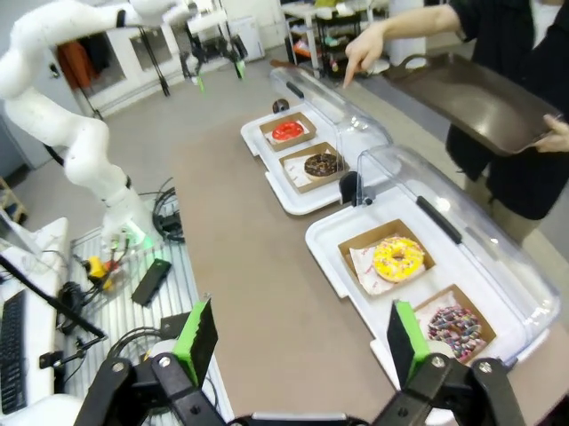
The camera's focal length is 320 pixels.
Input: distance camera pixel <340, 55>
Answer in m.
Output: 3.089 metres.
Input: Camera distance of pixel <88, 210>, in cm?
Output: 247.5 centimetres.
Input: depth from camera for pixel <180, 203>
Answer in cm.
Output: 84.2 centimetres.
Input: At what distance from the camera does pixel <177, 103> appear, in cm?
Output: 356.1 centimetres.
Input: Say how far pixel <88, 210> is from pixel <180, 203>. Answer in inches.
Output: 85.8 inches.
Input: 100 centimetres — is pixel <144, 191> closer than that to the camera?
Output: No.
